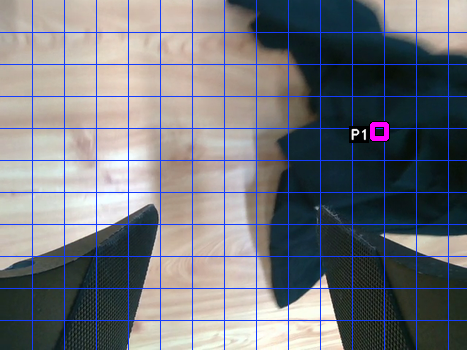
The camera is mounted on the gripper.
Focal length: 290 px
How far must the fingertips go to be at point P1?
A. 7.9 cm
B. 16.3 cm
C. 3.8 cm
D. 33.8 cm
B
